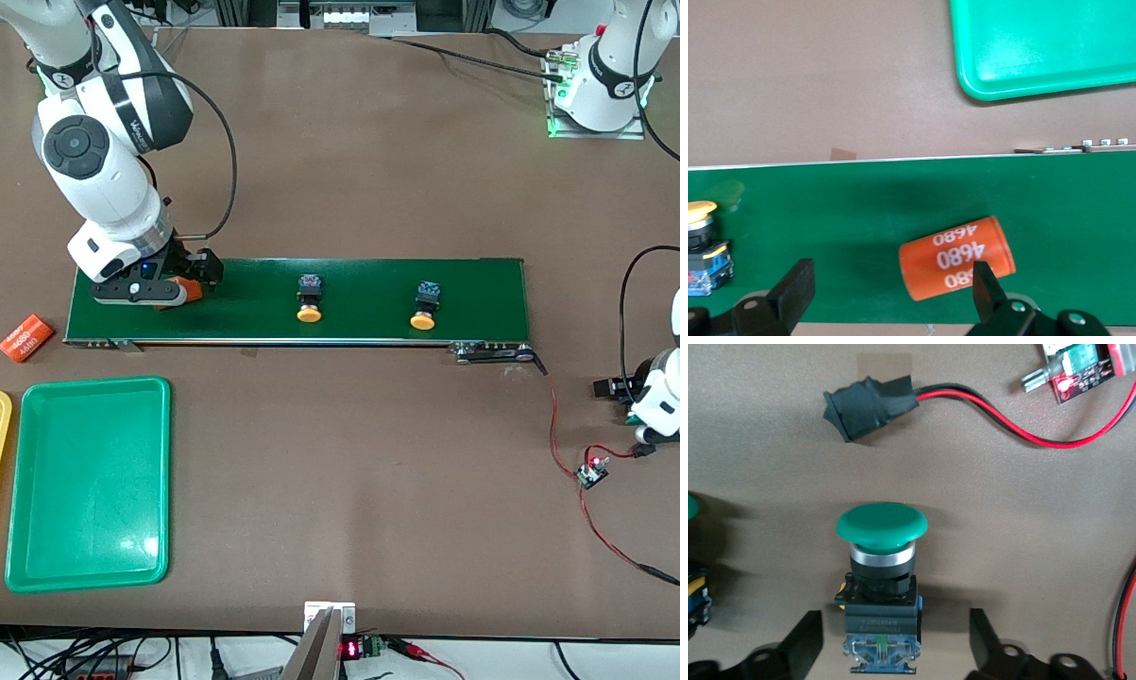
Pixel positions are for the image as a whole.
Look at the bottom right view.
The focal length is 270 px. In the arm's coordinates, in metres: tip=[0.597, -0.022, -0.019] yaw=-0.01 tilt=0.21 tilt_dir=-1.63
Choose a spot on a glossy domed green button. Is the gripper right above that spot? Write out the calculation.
Glossy domed green button: at (882, 527)
Spot straight below the gripper: (897, 617)
Gap right in the picture ≈ -0.002 m
Gap up in the picture ≈ 0.070 m
Picture right, in the arm's axes = (cos(yaw), sin(yaw)) = (cos(-0.01), sin(-0.01)) = (1.000, -0.010)
Picture up, in the arm's axes = (-sin(yaw), cos(yaw)) = (0.010, 1.000)
Move = gap right * picture right + gap up * picture up = -0.002 * (1.000, -0.010) + 0.070 * (0.010, 1.000) = (-0.001, 0.070) m
Goal = tip + move = (0.597, -0.022) + (-0.001, 0.070) = (0.596, 0.048) m
Distance to move = sqrt((-0.001)^2 + 0.070^2) = 0.070 m
Lined up (within 0.02 m)? 0.070 >= 0.02, so no
